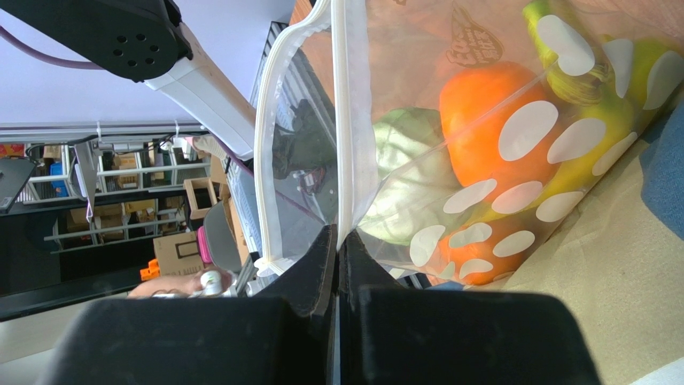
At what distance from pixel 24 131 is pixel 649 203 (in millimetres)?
982

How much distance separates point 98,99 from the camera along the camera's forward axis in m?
0.714

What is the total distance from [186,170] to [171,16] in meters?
4.255

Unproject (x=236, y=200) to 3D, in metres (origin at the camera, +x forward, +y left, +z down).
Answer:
(1.078, 0.315, 0.028)

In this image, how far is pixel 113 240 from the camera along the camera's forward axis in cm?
396.1

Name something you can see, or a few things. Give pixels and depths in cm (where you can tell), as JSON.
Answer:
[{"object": "green cabbage", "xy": [398, 177], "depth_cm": 21.5}, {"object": "zipper", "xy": [347, 121]}]

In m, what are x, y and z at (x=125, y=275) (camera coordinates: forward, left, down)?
(3.782, 2.351, 0.929)

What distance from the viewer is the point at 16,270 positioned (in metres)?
3.460

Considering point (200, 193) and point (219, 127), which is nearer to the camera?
point (219, 127)

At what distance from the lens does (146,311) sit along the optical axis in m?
0.033

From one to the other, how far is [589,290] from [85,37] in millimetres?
366

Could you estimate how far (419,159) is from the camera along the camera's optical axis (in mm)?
209

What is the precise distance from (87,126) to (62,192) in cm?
368.2

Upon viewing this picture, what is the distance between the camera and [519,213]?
218 millimetres

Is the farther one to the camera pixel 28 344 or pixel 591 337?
pixel 28 344

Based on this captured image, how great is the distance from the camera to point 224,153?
3.719 feet

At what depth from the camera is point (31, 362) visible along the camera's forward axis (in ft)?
10.519

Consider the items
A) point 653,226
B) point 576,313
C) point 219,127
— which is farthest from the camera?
point 219,127
